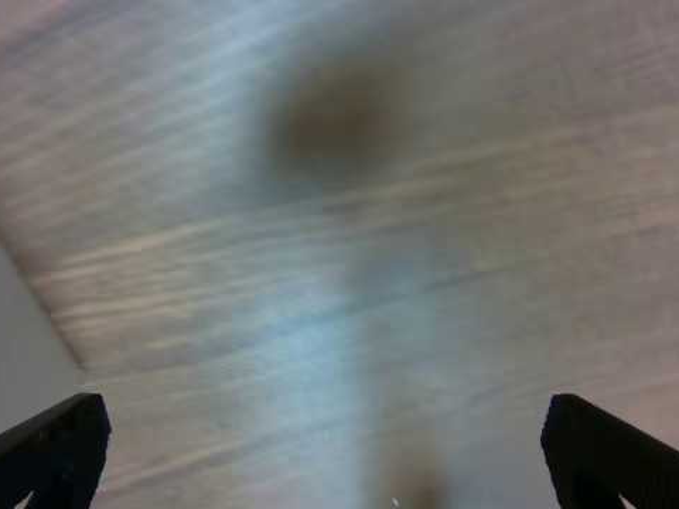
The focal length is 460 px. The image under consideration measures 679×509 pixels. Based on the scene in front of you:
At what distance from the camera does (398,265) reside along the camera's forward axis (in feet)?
0.866

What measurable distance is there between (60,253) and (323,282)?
0.150 metres

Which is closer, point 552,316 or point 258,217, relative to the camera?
point 258,217

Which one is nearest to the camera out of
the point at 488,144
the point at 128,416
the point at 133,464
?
the point at 488,144

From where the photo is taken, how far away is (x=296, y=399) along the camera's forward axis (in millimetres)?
305

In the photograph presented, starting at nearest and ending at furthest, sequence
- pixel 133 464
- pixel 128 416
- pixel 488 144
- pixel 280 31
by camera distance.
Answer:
pixel 280 31 < pixel 488 144 < pixel 128 416 < pixel 133 464

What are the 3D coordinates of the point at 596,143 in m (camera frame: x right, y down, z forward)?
(0.130, -0.057, 0.238)

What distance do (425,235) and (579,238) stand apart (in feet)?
0.285

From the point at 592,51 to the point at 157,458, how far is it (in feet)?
1.196

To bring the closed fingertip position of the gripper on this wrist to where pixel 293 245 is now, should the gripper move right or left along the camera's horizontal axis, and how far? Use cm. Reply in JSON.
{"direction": "left", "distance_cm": 2.1}

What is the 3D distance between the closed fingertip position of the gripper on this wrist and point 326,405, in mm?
223

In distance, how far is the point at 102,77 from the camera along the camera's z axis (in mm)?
213

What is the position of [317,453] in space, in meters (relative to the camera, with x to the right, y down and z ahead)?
(-0.016, 0.142, 0.328)

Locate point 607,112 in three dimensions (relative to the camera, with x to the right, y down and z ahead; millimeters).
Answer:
(132, -70, 231)

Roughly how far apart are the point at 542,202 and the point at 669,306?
112 mm

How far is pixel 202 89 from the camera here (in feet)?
0.715

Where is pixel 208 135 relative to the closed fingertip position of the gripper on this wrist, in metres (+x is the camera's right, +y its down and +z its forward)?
(-0.061, -0.095, 0.133)

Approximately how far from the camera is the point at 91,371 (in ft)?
0.946

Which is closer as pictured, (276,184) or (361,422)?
(276,184)

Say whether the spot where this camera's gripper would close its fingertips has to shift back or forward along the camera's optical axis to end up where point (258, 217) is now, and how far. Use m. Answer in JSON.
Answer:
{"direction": "forward", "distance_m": 0.153}

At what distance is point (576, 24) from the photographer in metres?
0.213

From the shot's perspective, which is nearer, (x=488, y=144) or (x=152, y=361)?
(x=488, y=144)

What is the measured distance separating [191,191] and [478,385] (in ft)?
0.715

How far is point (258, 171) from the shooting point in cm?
23.7

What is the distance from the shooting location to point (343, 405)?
1.012ft

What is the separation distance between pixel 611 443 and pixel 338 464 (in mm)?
290

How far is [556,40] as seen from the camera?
216 millimetres
